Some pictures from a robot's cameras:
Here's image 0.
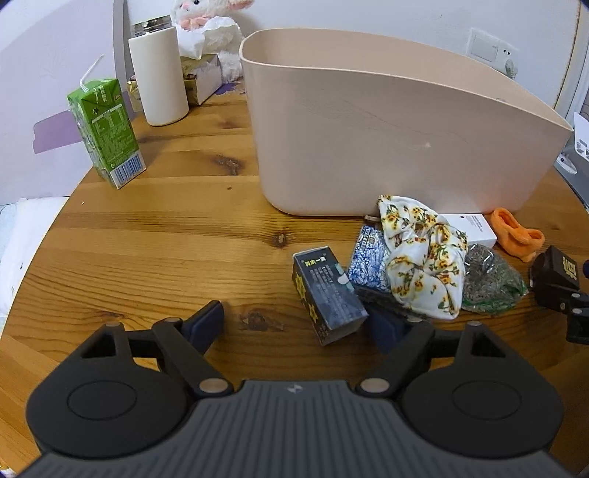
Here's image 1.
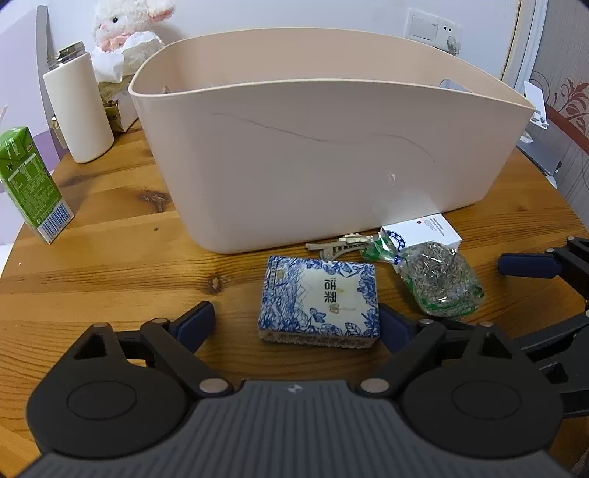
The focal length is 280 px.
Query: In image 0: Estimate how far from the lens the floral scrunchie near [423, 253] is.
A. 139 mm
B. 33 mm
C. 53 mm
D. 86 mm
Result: A.
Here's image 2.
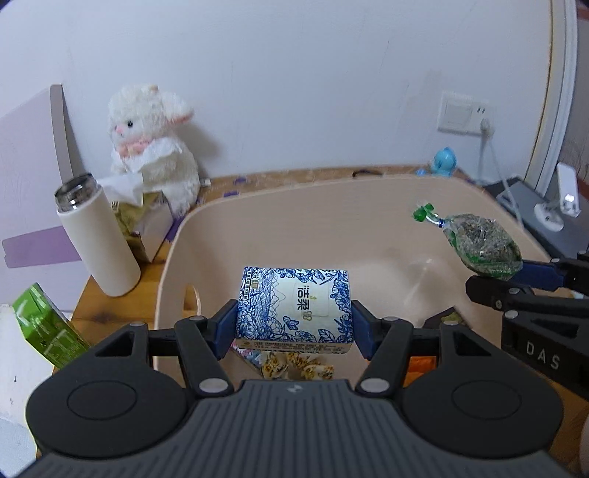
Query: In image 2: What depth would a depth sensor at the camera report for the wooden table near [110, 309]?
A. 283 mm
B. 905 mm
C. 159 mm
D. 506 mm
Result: A.
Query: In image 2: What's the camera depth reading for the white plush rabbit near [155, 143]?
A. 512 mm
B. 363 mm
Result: B.
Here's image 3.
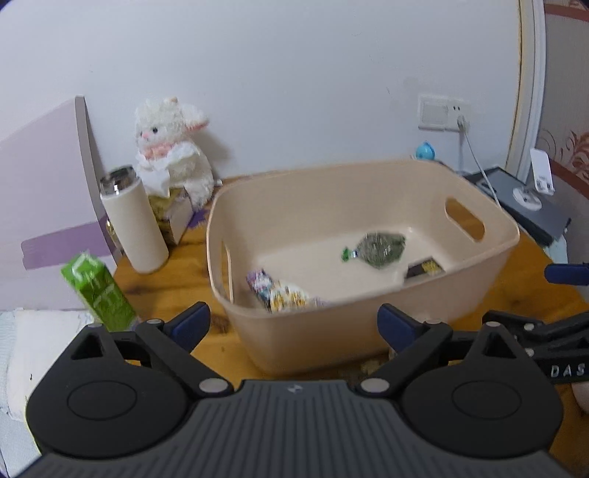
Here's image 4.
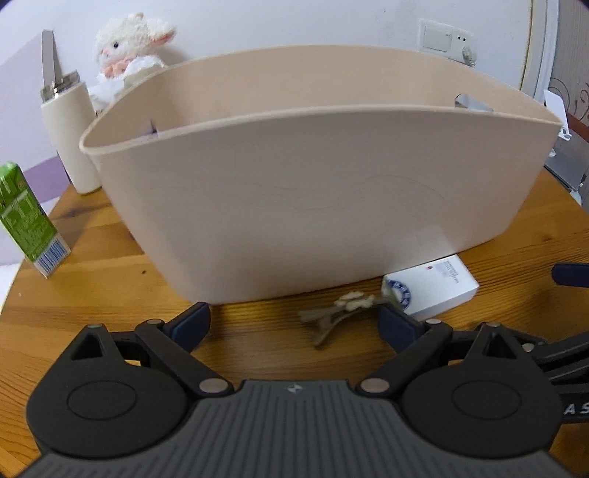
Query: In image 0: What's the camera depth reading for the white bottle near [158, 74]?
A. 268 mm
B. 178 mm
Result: A.
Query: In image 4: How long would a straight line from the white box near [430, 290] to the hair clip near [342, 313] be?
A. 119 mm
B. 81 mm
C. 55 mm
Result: C.
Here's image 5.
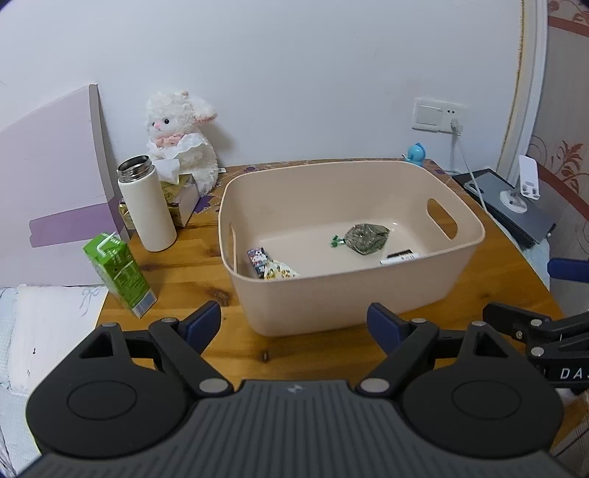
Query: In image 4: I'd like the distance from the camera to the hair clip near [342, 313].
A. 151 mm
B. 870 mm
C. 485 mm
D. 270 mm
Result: A.
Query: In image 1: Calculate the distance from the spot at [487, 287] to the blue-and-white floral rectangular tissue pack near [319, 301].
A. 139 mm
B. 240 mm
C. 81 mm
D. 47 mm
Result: A.
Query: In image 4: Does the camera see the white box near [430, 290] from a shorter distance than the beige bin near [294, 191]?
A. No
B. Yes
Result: A.
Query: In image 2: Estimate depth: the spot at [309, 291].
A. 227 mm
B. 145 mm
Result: B.
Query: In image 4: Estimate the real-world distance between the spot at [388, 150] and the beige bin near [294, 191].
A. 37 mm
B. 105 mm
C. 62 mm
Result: A.
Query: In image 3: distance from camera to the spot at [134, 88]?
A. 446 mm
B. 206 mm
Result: A.
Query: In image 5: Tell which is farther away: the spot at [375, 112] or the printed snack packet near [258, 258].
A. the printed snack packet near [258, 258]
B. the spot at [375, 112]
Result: B.
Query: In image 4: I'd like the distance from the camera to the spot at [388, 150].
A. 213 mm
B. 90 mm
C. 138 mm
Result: B.
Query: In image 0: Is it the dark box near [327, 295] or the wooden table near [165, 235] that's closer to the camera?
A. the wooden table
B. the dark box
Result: B.
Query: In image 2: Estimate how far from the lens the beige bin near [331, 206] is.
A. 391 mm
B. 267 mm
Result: B.
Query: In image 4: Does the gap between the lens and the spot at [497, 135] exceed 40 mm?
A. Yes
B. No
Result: A.
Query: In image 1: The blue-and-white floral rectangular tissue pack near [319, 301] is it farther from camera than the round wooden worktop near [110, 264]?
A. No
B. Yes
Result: A.
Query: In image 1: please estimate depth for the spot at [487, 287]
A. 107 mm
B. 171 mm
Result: B.
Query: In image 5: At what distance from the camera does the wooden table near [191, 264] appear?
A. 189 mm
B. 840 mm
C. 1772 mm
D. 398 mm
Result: D.
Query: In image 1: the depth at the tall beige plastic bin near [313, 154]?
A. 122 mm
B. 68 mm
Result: A.
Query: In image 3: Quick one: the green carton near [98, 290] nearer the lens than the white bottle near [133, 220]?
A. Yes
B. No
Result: A.
